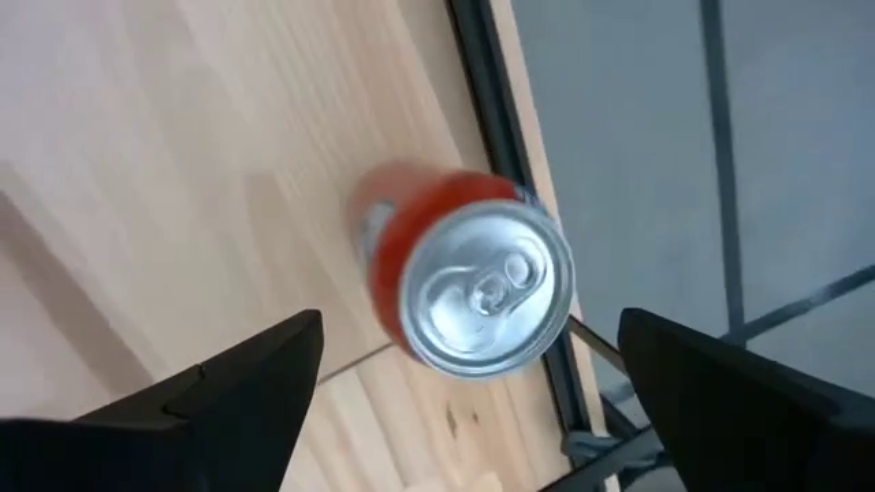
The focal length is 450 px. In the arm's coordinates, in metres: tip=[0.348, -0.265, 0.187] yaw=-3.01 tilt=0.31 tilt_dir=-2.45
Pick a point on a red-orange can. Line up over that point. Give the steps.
Red-orange can: at (460, 243)
Spot straight below the gripper: (452, 298)
Gap right in the picture: about 0.001 m
Gap up in the picture: about 0.017 m
Picture right, in the arm's axes = (cos(yaw), sin(yaw)) = (cos(-3.01), sin(-3.01)) = (-0.991, -0.131)
Picture up, in the arm's axes = (-sin(yaw), cos(yaw)) = (0.131, -0.991)
Move = gap right * picture right + gap up * picture up = 0.001 * (-0.991, -0.131) + 0.017 * (0.131, -0.991) = (0.001, -0.017) m
Goal = tip + move = (0.348, -0.265) + (0.001, -0.017) = (0.349, -0.282) m
Distance to move = sqrt(0.001^2 + (-0.017)^2) = 0.017 m
Lined up to begin with (within 0.02 m)? 0.017 < 0.02, so yes
